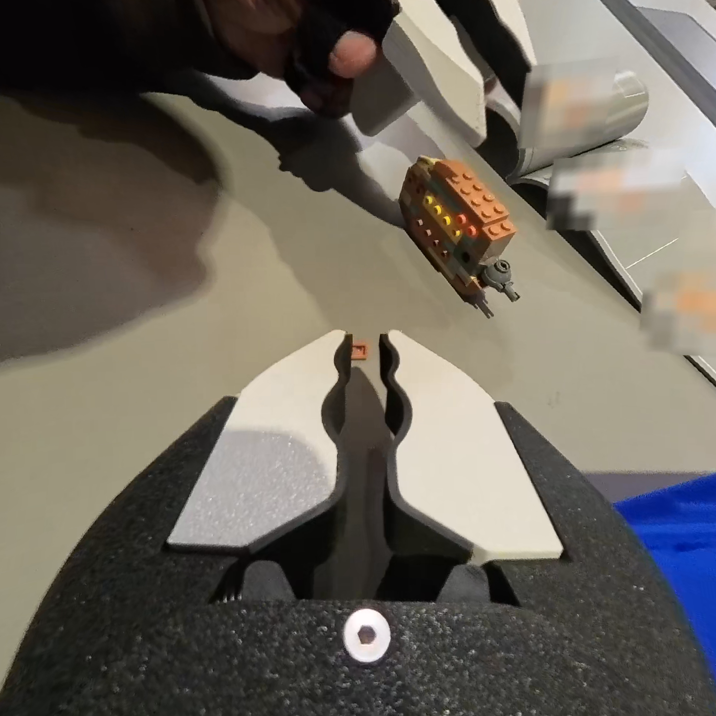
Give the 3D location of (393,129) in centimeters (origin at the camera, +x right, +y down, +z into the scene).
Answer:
(2.6, -16.0, 27.7)

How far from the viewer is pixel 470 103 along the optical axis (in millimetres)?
159

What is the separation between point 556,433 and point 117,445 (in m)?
0.19

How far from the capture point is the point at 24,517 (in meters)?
0.14

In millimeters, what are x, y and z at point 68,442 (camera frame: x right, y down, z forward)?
(-109, 32, 152)

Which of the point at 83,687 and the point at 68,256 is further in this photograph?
the point at 68,256

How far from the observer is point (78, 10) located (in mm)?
210

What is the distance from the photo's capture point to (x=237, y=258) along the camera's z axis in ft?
0.67

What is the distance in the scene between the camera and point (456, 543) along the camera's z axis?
0.07 metres

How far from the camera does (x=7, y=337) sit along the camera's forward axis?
16.7 cm

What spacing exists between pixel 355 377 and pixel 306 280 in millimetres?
59

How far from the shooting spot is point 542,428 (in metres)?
0.18

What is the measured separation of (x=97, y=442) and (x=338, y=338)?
0.11 metres

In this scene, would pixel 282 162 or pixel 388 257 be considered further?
pixel 282 162

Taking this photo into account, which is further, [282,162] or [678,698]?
[282,162]

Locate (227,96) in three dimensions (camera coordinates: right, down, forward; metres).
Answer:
(-0.086, -0.174, 0.266)

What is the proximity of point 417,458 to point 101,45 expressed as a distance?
0.29 meters

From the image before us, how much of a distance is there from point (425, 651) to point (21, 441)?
0.549 feet

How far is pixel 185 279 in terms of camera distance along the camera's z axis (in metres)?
0.19

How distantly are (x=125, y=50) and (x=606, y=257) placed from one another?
301mm

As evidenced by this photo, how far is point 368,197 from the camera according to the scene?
241 mm

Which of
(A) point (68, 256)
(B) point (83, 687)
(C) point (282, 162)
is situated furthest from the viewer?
(C) point (282, 162)

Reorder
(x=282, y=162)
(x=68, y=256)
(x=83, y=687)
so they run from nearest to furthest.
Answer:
(x=83, y=687), (x=68, y=256), (x=282, y=162)
